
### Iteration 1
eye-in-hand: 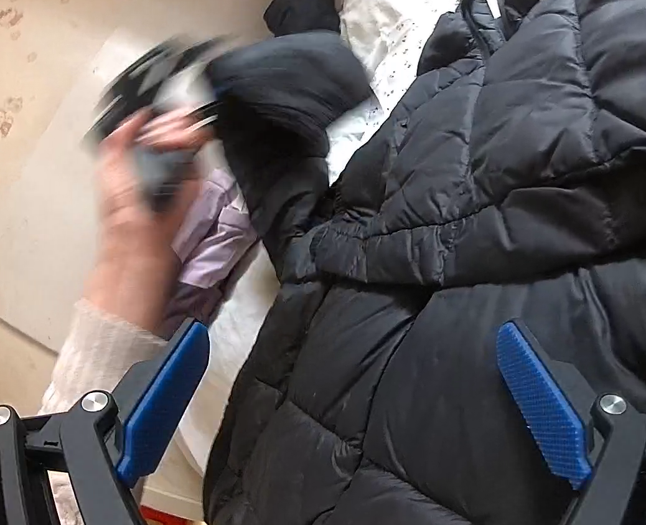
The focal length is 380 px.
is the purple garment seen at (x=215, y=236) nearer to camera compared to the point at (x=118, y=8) yes
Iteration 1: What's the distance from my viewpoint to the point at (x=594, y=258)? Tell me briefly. It's roughly 112 millimetres from the lens.

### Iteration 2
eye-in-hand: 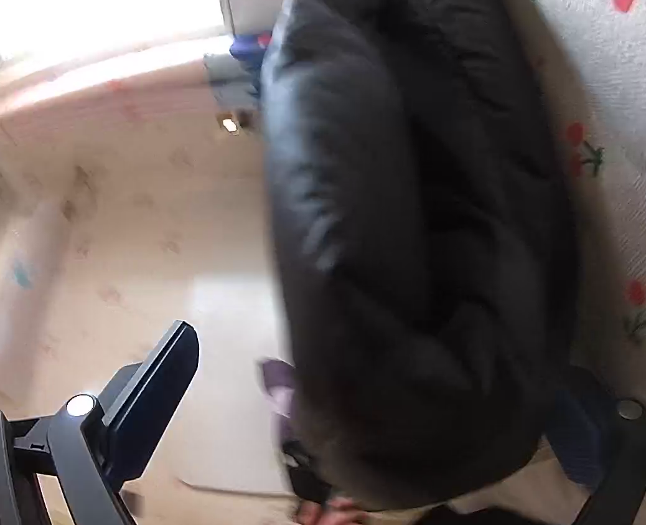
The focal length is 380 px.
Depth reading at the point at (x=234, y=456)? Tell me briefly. Maybe 1195 millimetres.
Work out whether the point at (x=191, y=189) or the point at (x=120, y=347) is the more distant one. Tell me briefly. Probably the point at (x=191, y=189).
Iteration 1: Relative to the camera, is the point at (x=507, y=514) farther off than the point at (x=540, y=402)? yes
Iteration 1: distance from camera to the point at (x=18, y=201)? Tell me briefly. I'd estimate 736 millimetres.
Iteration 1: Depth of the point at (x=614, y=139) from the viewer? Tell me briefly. Approximately 100 millimetres.
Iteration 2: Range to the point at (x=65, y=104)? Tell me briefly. About 1361 millimetres from the camera.
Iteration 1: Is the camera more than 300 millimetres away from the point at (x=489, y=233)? no
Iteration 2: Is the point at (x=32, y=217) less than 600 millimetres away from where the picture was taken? no
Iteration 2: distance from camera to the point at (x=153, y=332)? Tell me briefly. The point at (x=153, y=332) sits about 1464 millimetres away.
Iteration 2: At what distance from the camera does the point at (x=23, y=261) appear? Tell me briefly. Approximately 1430 millimetres.
